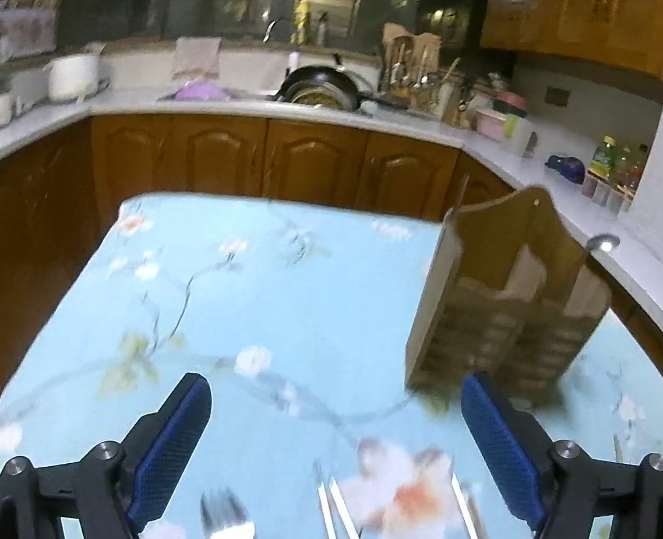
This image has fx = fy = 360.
- Of the U-shaped kitchen counter at <272, 105> and the surface at <313, 55>, which has the smaller depth?
- The U-shaped kitchen counter at <272, 105>.
- Of the metal fork at <229, 533> and the pan at <325, 84>, which has the smaller depth?
- The metal fork.
- Of the wooden utensil holder at <505, 312> and the table at <226, 300>, which has the smaller depth?
- The wooden utensil holder.
- Of the surface at <409, 490> and the surface at <548, 211>, which has the smaller depth?
- The surface at <409, 490>.
- Depth reading at the surface at <89, 165> (metres)?
- 1.130 meters.
